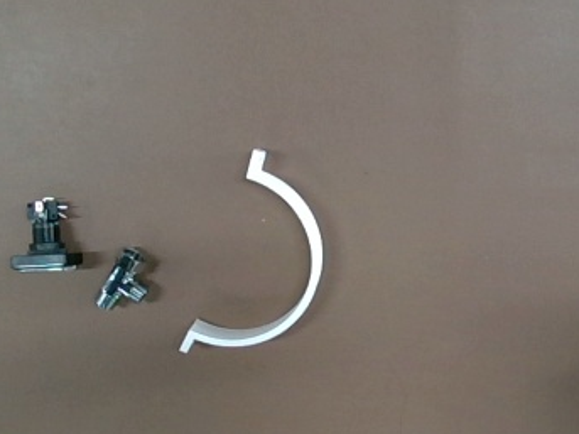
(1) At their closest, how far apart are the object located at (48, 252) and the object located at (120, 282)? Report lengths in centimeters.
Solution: 3
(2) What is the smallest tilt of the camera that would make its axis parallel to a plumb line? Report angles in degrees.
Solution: 12
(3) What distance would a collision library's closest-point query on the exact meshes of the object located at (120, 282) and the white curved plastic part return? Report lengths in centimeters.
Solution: 5
